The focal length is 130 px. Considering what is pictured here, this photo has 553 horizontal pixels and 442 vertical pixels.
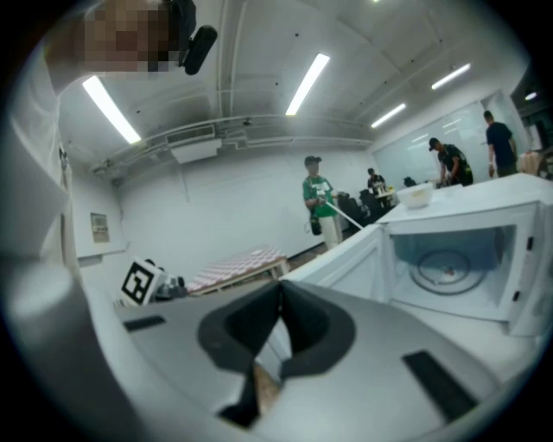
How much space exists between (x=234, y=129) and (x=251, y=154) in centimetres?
75.8

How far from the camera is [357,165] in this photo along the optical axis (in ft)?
13.778

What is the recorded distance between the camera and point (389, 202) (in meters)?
2.842

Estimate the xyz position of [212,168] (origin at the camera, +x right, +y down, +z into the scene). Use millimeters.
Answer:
(-1580, -1126, 2767)

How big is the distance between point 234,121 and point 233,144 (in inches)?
23.53

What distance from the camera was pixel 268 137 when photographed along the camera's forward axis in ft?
8.762

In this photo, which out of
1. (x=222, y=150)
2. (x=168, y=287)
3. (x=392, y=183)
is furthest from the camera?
(x=392, y=183)

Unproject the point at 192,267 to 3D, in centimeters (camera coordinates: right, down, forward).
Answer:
(-188.5, 110.3, 241.0)

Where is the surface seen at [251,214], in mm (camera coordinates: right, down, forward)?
(-642, -45, 2919)

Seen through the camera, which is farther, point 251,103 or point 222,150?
point 222,150

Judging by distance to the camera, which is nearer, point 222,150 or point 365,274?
point 365,274

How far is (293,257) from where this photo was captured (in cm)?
307.9

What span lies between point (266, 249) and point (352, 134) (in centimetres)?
516.0

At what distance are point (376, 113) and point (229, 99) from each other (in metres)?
4.934

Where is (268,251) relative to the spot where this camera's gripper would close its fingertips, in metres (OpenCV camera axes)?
(-0.119, 0.355, 1.366)

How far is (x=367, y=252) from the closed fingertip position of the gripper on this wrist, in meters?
0.232

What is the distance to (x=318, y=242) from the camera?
3.321 metres

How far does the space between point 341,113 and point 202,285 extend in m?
5.668

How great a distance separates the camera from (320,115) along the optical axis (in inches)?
135.87

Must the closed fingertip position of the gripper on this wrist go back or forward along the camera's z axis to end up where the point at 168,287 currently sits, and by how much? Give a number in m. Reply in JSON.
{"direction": "forward", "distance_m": 0.042}

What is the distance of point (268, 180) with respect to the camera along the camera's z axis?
3131 mm

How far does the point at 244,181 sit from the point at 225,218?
965mm

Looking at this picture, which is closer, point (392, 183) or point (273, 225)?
point (273, 225)

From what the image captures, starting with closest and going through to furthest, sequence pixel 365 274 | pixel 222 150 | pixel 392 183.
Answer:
pixel 365 274
pixel 222 150
pixel 392 183

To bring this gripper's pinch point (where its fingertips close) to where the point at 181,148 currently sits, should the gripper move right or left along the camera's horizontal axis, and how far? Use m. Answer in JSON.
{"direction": "left", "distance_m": 1.829}

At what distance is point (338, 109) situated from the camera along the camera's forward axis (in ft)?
10.799

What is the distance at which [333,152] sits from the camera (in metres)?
3.922
